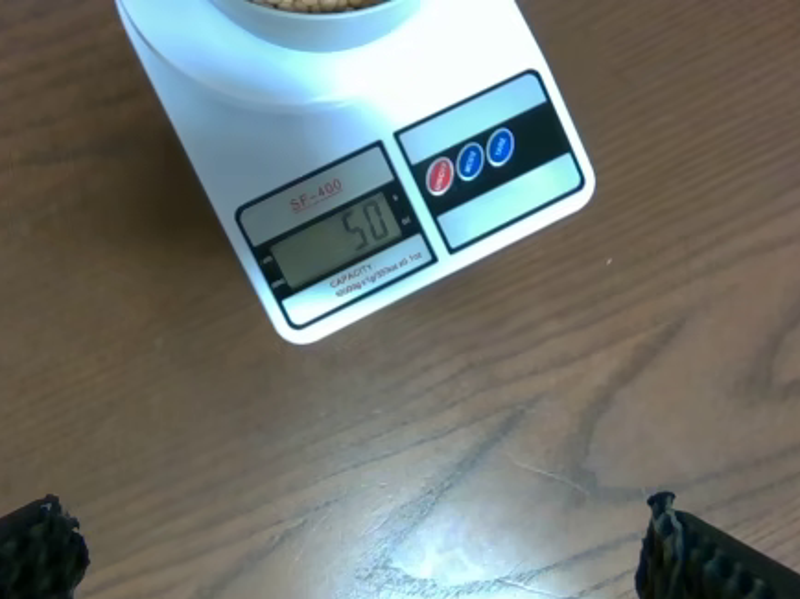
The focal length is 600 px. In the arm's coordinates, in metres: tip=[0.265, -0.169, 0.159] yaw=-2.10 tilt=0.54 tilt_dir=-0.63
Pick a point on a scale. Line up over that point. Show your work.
Scale: at (388, 155)
Going straight down, the gripper lands at: (339, 440)
Error right in the picture ≈ 0.019 m
Error up in the picture ≈ 0.119 m
Picture right, in the arm's axes = (cos(yaw), sin(yaw)) = (cos(-2.10), sin(-2.10)) = (-0.505, -0.863)
Picture up, in the arm's axes = (-sin(yaw), cos(yaw)) = (0.863, -0.505)
Move = error right × picture right + error up × picture up = 0.019 × (-0.505, -0.863) + 0.119 × (0.863, -0.505) = (0.093, -0.076) m
Goal = tip + move = (0.265, -0.169) + (0.093, -0.076) = (0.358, -0.245) m
Length of the move = √(0.093² + (-0.076)²) = 0.120 m
Lined up to begin with (within 0.02 m)? 0.120 ≥ 0.02, so no
